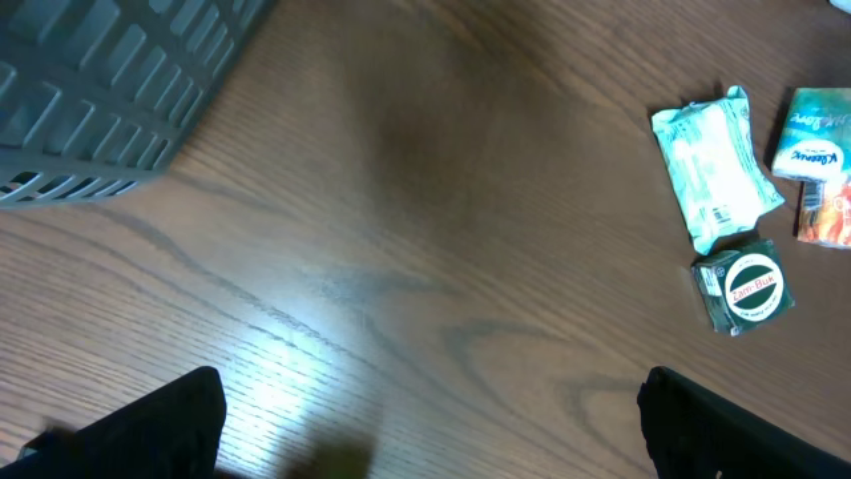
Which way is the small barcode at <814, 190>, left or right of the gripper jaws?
Right
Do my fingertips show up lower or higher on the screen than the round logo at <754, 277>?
Lower
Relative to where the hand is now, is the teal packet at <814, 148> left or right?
Right
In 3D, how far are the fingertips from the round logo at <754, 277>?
About 376mm
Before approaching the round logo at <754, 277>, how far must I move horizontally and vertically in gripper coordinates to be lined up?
Right 270mm, then down 112mm
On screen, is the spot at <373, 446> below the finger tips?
Yes
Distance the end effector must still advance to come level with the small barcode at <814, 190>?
About 282mm
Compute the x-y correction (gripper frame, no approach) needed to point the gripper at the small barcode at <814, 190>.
Right 334mm, then down 52mm
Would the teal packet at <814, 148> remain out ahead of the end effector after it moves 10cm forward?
Yes
